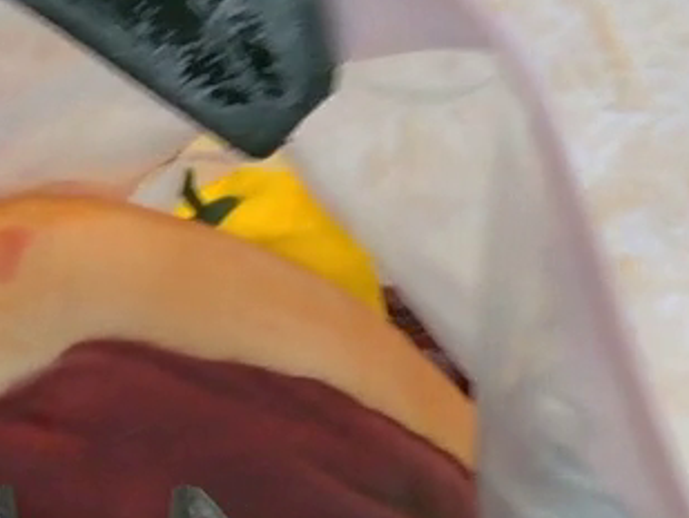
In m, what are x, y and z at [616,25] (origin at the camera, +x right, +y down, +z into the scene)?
(0.129, -0.113, 0.536)

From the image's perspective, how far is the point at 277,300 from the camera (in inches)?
8.28

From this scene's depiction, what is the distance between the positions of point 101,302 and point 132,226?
0.016 metres

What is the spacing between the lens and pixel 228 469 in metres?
0.194

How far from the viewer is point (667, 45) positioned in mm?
532

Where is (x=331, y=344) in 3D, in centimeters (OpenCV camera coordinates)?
(-0.3, 1.9, 22.2)

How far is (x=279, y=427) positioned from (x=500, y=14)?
0.373m

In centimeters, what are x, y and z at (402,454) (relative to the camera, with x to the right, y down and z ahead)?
(1.3, 4.6, 23.1)

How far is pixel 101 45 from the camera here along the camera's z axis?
94 millimetres

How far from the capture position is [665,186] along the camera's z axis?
484 mm

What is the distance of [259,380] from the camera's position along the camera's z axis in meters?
0.203

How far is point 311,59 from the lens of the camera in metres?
0.094

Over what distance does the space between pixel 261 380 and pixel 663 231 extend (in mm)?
310

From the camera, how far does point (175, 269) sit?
18.9cm

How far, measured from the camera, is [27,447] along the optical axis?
166 millimetres

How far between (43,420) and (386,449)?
0.088 m

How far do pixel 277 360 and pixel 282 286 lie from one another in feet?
0.053
